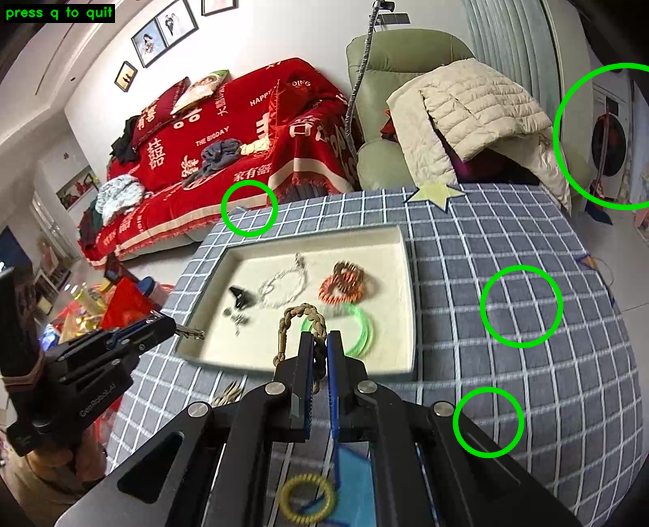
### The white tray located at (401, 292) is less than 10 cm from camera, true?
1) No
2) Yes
1

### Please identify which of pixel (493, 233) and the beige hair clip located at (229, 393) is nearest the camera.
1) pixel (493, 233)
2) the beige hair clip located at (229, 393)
2

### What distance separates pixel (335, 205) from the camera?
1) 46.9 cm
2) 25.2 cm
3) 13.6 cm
1

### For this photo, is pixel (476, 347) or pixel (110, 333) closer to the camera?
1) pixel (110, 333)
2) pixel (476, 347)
1

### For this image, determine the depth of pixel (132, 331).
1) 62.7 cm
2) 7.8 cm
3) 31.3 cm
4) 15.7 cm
4

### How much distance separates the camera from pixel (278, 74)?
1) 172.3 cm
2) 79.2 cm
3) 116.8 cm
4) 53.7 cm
3

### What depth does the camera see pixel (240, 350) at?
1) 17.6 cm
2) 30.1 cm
2

